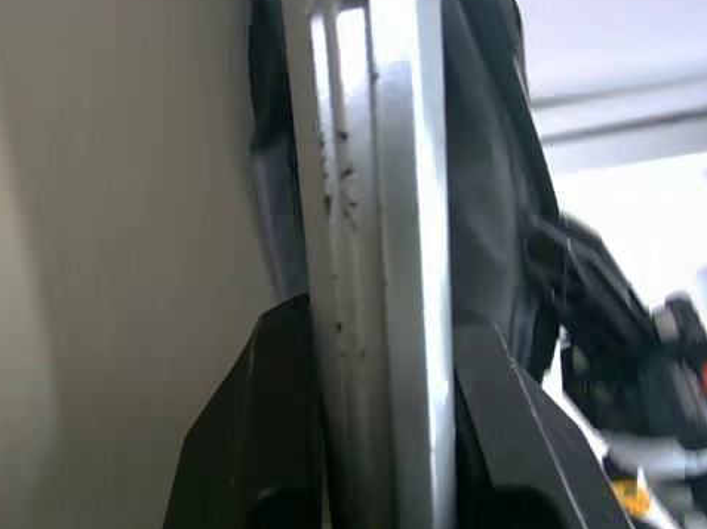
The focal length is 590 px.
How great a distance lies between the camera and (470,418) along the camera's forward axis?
2.56 inches

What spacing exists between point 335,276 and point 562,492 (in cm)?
3.1

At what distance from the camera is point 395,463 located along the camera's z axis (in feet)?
0.193

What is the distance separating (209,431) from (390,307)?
0.082ft

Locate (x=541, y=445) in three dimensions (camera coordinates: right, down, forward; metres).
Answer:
(0.020, 0.019, 0.063)

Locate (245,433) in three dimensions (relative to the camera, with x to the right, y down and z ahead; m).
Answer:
(-0.012, 0.018, 0.062)

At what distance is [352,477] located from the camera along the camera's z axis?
0.201 ft

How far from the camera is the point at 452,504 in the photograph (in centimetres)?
6.2

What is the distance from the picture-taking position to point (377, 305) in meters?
0.056

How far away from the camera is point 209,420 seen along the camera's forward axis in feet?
0.212

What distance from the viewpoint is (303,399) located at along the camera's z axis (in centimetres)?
6.5

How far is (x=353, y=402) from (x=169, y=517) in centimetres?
2.2

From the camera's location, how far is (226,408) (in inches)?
2.58

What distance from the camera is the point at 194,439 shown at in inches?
2.48

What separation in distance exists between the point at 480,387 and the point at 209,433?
0.031 metres

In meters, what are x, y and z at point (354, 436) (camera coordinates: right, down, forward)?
(0.000, 0.018, 0.060)
